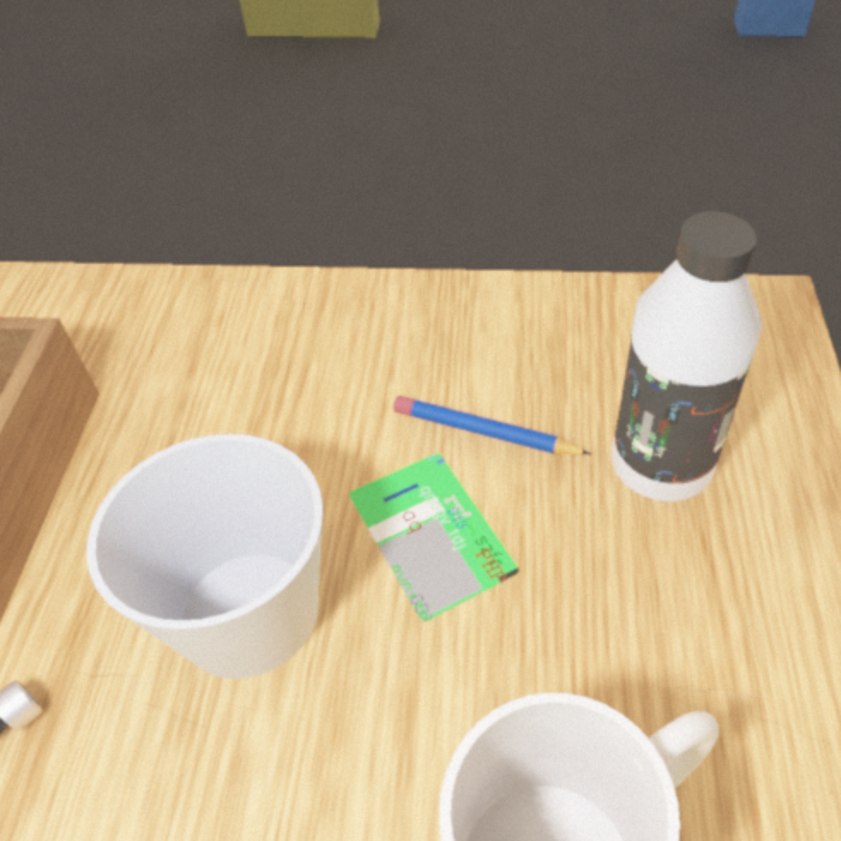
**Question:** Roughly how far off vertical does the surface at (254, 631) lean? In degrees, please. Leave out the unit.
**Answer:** 10

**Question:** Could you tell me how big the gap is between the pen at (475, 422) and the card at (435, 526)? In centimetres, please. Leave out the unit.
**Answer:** 2

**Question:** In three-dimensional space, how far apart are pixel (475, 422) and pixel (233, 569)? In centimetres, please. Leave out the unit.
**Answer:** 15

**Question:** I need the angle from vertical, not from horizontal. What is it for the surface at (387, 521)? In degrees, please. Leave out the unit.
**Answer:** 90

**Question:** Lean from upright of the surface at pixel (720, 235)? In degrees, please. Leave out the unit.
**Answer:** 90

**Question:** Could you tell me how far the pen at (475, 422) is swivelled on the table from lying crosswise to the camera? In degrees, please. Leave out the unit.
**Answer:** 22

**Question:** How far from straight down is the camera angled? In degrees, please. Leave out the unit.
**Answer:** 40

